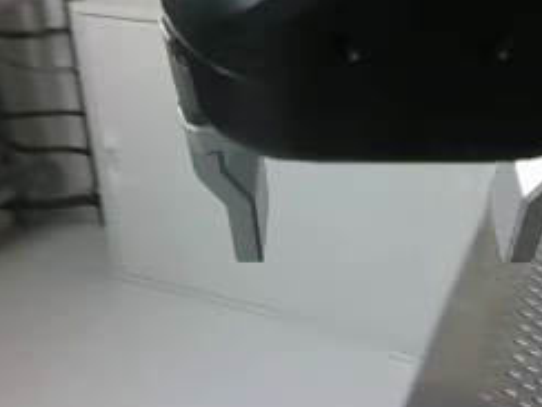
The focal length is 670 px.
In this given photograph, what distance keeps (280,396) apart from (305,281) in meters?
0.283

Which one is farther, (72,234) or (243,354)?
(72,234)

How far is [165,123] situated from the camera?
1563 mm

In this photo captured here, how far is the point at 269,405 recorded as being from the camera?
1.383 meters

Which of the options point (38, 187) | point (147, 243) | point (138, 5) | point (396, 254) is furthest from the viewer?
point (38, 187)

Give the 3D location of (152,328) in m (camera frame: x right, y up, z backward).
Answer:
(-0.282, -0.298, -1.644)

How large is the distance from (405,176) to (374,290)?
0.962 ft

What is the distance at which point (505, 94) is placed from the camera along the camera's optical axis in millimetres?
84

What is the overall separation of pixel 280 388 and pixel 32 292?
0.748 m

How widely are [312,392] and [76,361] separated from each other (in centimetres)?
53.1

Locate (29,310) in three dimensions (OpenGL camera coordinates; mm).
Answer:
(-589, -263, -1724)

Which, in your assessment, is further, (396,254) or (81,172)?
(81,172)

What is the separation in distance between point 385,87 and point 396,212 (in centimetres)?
132.8

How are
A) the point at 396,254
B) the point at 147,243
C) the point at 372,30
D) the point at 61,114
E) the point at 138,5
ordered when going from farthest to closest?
the point at 61,114 → the point at 147,243 → the point at 138,5 → the point at 396,254 → the point at 372,30

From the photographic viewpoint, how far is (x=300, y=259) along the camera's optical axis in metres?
1.551

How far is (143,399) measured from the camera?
1420 millimetres

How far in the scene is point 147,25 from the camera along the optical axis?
147.4cm

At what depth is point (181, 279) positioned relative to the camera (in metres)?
1.752

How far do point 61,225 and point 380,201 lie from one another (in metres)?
1.129

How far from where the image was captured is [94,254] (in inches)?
77.21

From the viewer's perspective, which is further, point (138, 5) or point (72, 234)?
point (72, 234)

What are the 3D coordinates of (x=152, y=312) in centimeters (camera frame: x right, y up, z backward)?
(-29.2, -26.9, -170.1)

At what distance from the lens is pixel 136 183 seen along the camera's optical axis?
66.23 inches
